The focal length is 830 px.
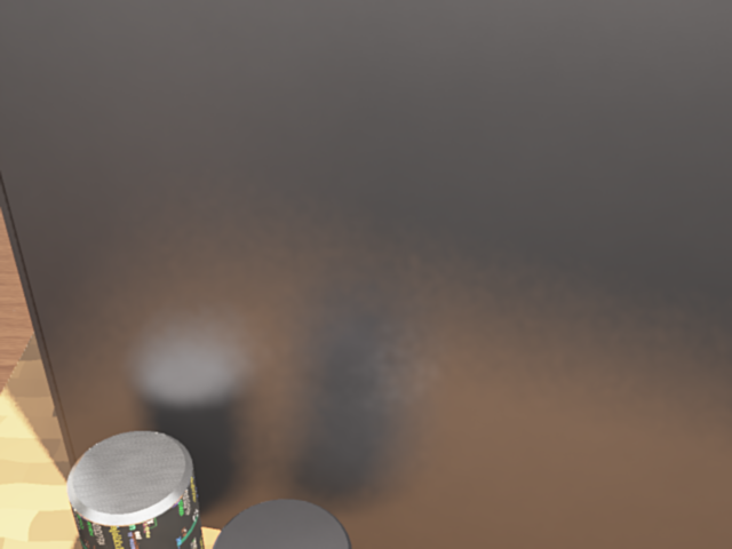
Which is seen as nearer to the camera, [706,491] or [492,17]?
[492,17]

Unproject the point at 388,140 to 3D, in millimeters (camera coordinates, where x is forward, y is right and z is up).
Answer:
(402, 11, 65)

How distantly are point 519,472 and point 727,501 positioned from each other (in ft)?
0.397

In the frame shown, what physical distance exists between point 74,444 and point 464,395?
0.918 feet

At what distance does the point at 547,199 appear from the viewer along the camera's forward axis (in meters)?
0.403

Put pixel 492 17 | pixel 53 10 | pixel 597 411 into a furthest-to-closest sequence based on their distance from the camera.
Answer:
pixel 597 411 > pixel 53 10 > pixel 492 17

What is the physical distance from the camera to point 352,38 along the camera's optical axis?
37.7 centimetres

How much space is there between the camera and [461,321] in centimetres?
45.4

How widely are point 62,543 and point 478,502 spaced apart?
0.970 feet

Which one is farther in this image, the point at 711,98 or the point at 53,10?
the point at 53,10

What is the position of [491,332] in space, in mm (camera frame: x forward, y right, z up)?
(454, 68, -31)

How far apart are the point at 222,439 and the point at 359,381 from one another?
0.373ft

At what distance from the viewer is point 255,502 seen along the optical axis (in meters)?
0.576

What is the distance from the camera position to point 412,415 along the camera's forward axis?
501 mm

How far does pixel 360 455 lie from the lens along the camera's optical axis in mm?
529

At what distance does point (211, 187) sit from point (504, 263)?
0.518ft

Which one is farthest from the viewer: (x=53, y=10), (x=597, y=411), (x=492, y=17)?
(x=597, y=411)

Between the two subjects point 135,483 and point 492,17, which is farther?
point 135,483

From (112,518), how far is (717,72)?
38.9cm

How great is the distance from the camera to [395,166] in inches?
16.11

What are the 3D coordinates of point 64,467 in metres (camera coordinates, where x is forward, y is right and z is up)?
(0.648, -0.234, -0.150)

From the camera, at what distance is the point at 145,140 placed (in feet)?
1.405

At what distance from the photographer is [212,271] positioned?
0.468m
